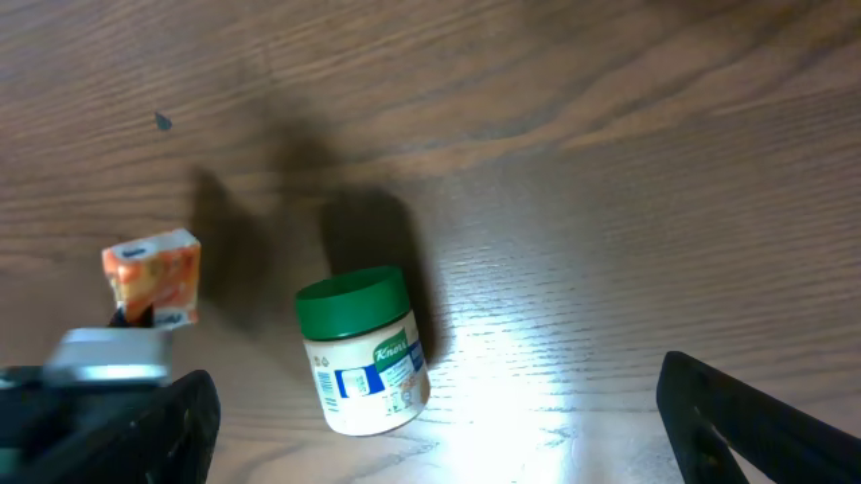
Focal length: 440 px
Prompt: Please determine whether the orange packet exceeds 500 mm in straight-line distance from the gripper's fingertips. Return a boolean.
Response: false

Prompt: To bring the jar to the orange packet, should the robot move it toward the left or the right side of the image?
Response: left

